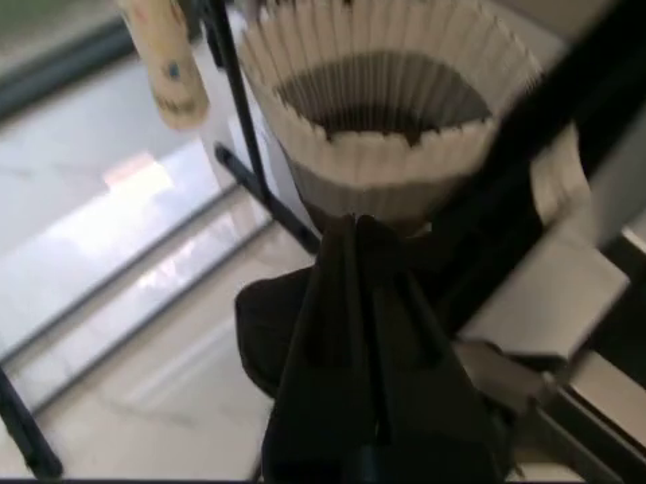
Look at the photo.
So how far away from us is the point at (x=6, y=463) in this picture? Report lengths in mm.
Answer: 842 mm.
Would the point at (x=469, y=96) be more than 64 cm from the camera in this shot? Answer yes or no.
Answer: Yes.
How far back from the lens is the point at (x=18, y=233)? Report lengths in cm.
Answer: 106.2 cm.
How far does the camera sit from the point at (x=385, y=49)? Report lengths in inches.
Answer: 35.2 in.
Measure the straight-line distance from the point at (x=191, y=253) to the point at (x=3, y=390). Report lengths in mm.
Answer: 472 mm.
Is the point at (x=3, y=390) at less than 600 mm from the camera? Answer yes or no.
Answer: No.
